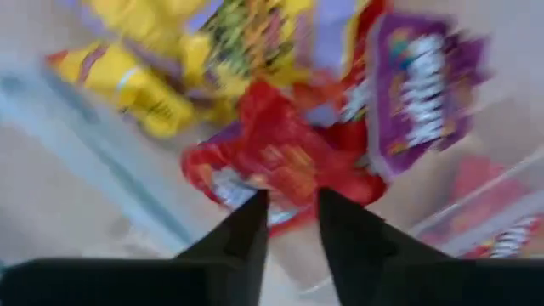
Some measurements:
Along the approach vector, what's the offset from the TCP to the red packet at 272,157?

2.5 centimetres

